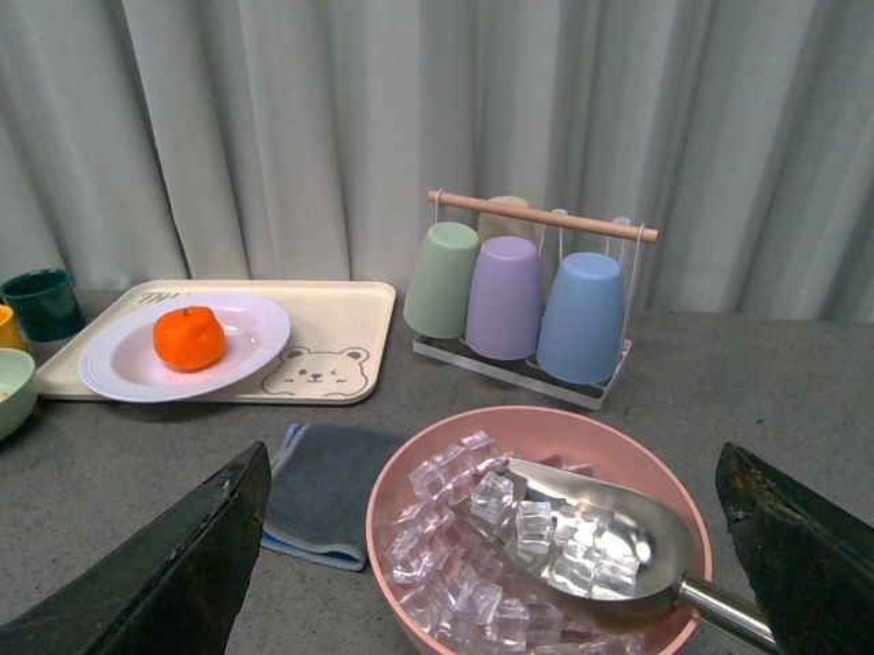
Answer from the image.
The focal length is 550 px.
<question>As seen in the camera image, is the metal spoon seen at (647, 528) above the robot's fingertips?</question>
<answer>no</answer>
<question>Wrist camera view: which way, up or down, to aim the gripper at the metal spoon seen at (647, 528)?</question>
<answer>down</answer>
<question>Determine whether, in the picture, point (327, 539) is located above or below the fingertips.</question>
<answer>below</answer>
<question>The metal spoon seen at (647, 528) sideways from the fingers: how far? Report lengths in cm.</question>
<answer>right: 11.3 centimeters</answer>
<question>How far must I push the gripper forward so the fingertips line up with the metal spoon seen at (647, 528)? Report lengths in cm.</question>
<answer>13.9 centimeters</answer>
